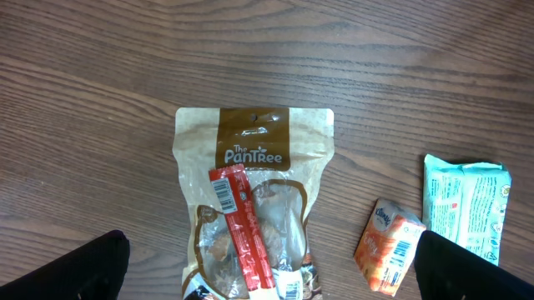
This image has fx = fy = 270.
In this camera frame, is the packet at (385, 254) above or below where the gripper is pointing, i.e. should it move up or down? Answer: down
How far sideways must you move the gripper to be aligned with the snack pouch at (465, 192) (cm)? Answer: 19.1 cm right
how far sideways is the packet at (385, 254) from the tool tip
In cm, please. Answer: 10.6 cm right
